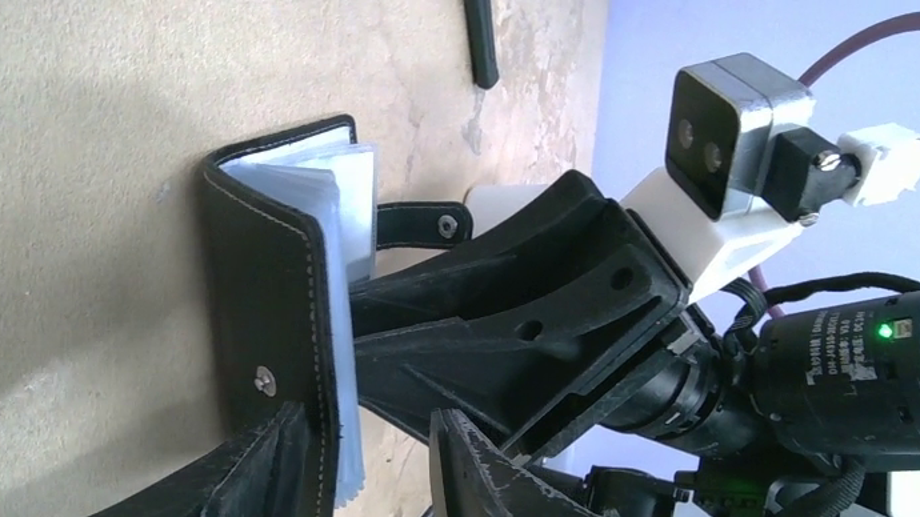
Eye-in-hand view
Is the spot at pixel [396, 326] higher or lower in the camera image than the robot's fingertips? higher
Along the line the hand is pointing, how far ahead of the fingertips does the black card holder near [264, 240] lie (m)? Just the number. 0.042
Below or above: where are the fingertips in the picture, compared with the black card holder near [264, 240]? below
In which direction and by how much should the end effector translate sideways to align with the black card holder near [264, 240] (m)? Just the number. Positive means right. -0.029
